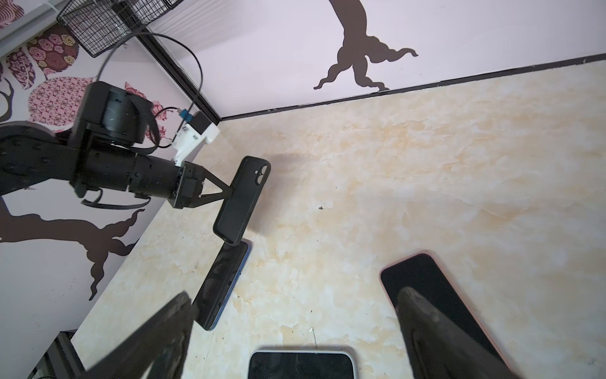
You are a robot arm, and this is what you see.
For the blue-edged dark phone located at (226,269) versus the white-rimmed phone located at (272,363) in the camera frame, the vertical direction is up.
In the image, the sideways direction toward the white-rimmed phone located at (272,363) for the gripper is left.
Keeping the gripper fixed, to line up with it the blue-edged dark phone located at (226,269) would have to be pushed in this view to the right.
